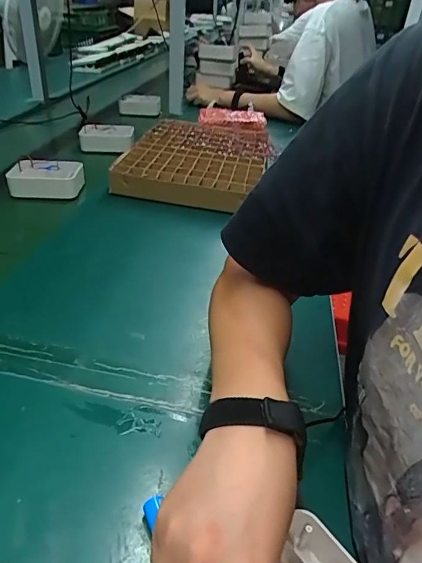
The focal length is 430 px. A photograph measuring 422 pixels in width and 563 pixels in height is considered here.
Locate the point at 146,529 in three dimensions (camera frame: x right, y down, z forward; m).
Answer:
(-0.051, 0.196, 0.334)

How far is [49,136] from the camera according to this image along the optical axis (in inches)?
47.05

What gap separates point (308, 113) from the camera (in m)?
1.437

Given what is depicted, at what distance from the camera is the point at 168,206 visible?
0.816m

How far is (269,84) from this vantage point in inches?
71.74

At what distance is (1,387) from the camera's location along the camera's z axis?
428 millimetres

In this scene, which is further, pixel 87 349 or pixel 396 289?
pixel 87 349

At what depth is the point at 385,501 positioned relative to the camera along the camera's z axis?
0.906ft

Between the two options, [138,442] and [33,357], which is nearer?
[138,442]

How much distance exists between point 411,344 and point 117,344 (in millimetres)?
329

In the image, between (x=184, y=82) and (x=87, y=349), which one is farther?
(x=184, y=82)

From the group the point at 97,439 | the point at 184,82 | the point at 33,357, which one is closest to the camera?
the point at 97,439

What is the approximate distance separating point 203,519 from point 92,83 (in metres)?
1.818

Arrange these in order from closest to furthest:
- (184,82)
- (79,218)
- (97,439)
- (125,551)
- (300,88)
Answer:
1. (125,551)
2. (97,439)
3. (79,218)
4. (300,88)
5. (184,82)

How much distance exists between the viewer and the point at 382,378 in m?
0.284

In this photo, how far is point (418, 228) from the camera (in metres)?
0.259

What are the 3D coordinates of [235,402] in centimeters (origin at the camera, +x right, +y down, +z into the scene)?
(1.6, 8.2, 29.2)

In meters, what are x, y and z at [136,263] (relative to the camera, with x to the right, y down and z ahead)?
(-0.122, -0.029, 0.713)

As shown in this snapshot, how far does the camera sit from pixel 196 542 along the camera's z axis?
219 mm

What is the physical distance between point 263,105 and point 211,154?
494 mm

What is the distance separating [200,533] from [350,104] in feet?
0.913

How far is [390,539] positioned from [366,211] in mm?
214

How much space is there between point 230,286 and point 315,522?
0.674 feet
